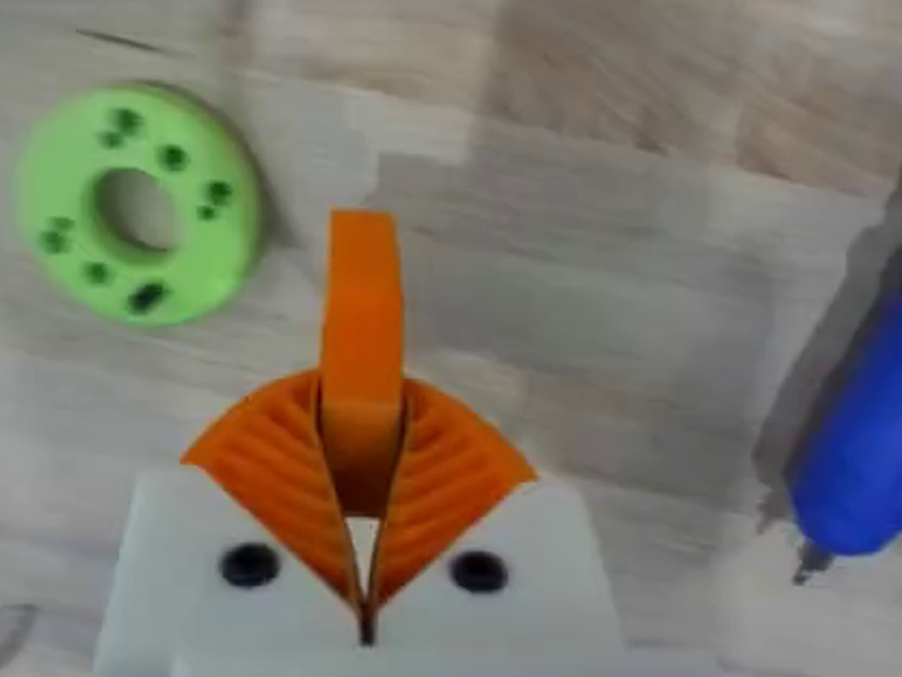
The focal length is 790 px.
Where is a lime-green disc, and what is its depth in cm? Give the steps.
Position in the image: (130, 128)
Opposite edges: (18, 204), (260, 204)
Size in the image = 260 − 18 = 242 px
Real size ≈ 9.0 cm
Depth = focal length × real size ÷ size in the image = 790 × 9.0 ÷ 242 = 29.4 cm
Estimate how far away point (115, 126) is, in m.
0.273
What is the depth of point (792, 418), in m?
0.315
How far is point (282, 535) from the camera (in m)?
0.155
